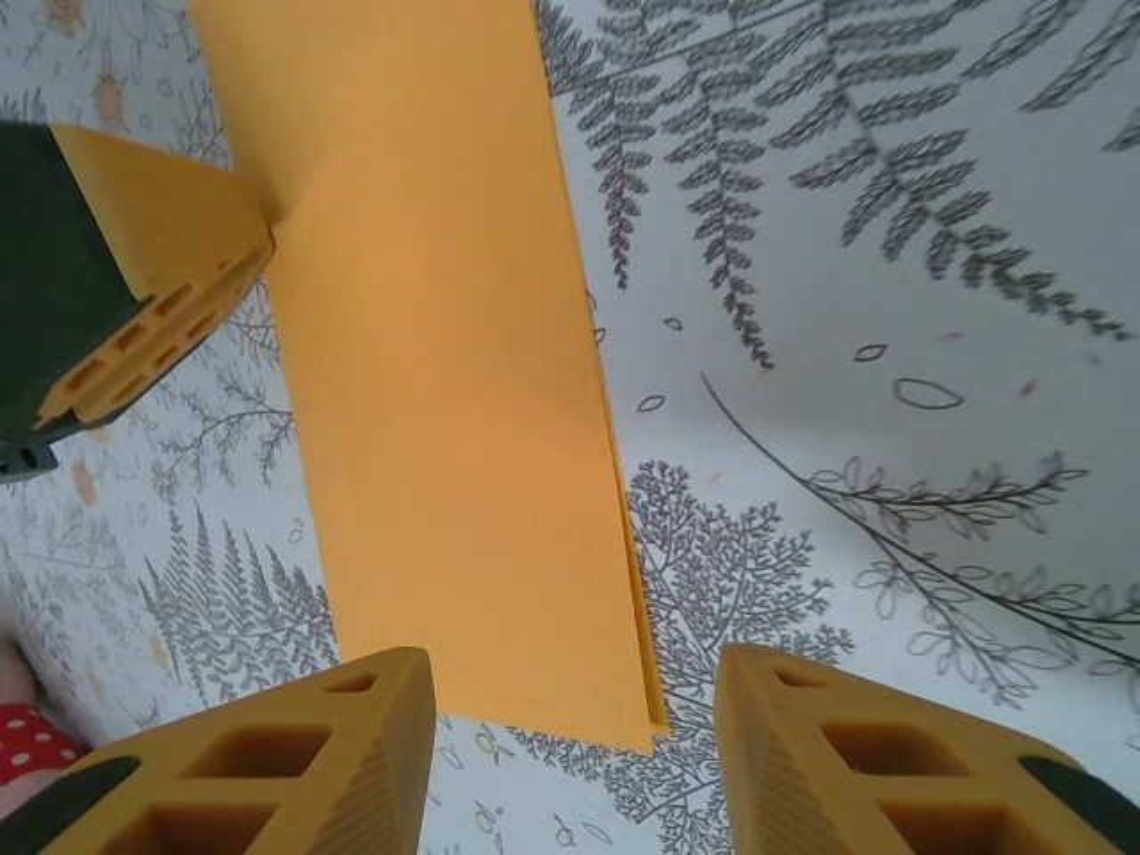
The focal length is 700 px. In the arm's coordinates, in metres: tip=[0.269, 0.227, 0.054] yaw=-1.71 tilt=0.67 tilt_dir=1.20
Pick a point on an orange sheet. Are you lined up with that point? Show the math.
Orange sheet: at (389, 123)
Where the gripper would land if it went straight down: (713, 563)
Gap right in the picture ≈ -0.075 m
Gap up in the picture ≈ 0.076 m
Picture right, in the arm's axes = (cos(yaw), sin(yaw)) = (cos(-1.71), sin(-1.71)) = (-0.139, -0.990)
Picture up, in the arm's axes = (-sin(yaw), cos(yaw)) = (0.990, -0.139)
Move = gap right × picture right + gap up × picture up = -0.075 × (-0.139, -0.990) + 0.076 × (0.990, -0.139) = (0.086, 0.064) m
New position = tip + move = (0.269, 0.227) + (0.086, 0.064) = (0.355, 0.291) m
Length of the move = √(0.086² + 0.064²) = 0.107 m
Lined up (within 0.02 m)? 0.107 ≥ 0.02, so no
